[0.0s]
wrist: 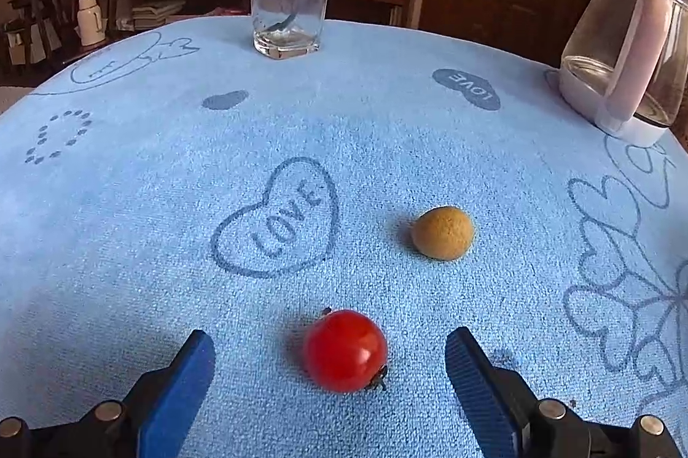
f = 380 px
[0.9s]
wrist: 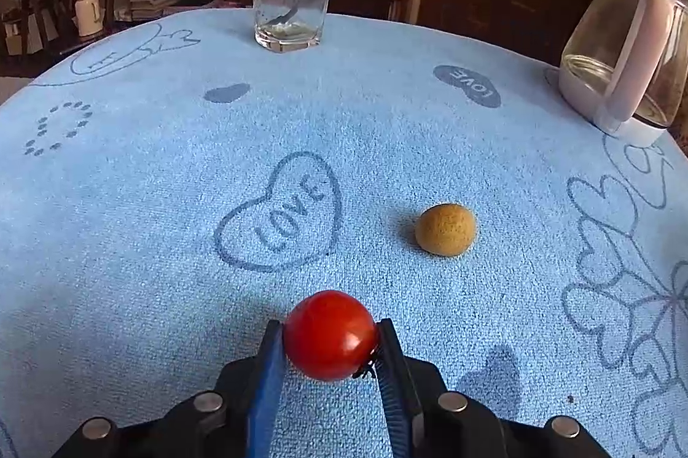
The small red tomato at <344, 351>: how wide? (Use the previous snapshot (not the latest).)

2.9 centimetres

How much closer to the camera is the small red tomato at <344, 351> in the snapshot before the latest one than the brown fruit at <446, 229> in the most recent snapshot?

4.7 centimetres

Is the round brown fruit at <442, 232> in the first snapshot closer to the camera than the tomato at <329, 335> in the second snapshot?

No

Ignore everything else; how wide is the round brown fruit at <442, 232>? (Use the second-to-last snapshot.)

3.0 centimetres

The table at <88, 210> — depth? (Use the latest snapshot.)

17.1 centimetres

